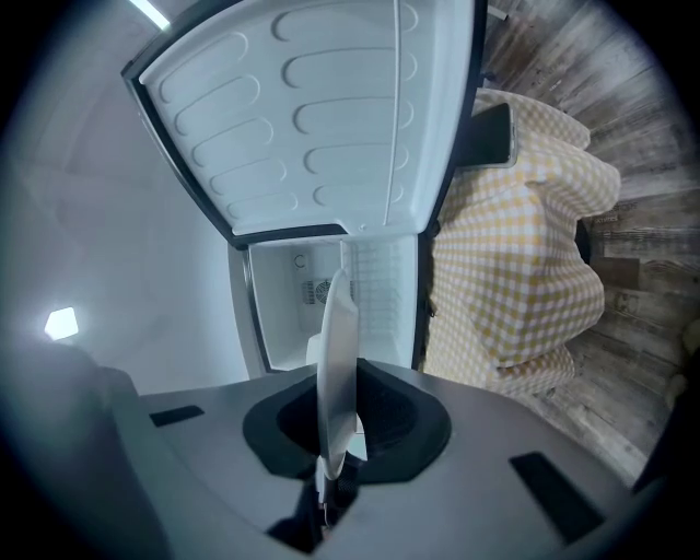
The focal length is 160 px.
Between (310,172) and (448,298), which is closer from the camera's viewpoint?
(310,172)

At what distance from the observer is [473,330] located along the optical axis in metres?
0.220

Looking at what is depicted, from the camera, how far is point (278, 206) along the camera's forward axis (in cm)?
27.0

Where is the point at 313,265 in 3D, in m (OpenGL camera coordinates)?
(-0.134, 0.052, -0.594)

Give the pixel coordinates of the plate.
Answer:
(336, 350)

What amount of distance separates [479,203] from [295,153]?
26.6 centimetres

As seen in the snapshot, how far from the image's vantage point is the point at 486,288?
0.192 metres

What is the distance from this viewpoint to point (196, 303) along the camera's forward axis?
1473mm

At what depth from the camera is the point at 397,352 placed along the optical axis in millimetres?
504

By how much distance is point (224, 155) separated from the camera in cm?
17.8

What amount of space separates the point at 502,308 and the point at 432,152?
213mm

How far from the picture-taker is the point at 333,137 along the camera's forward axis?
0.575 feet

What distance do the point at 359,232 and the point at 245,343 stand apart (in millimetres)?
1790

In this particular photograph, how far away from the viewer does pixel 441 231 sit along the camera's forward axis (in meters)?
0.314

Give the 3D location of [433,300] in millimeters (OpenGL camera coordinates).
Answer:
(201, -50, -372)

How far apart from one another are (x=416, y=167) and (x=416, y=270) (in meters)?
0.224

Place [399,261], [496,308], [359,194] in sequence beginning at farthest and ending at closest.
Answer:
[399,261]
[359,194]
[496,308]

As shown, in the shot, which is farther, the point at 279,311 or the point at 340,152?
the point at 279,311
